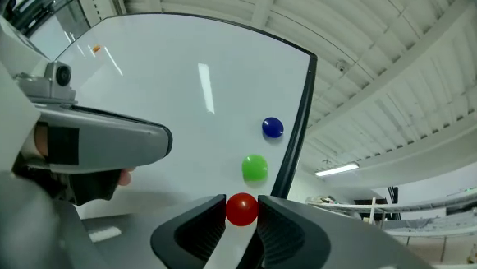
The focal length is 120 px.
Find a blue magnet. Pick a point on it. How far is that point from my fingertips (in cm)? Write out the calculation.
Where the fingertips would meet: at (236, 195), depth ≈ 10.7 cm
Blue magnet: at (272, 126), depth ≈ 15.6 cm
Ahead = object depth - fingertip depth = 15.6 - 10.7 = 4.9 cm
Right of the fingertips ≈ 4.3 cm
Down from the fingertips ≈ -6.6 cm
Total distance = √(ahead² + right² + down²) = √(4.9² + 4.3² + (-6.6)²) = 9.3 cm
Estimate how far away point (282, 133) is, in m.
0.157
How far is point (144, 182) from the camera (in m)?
0.115
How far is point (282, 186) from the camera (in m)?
0.136
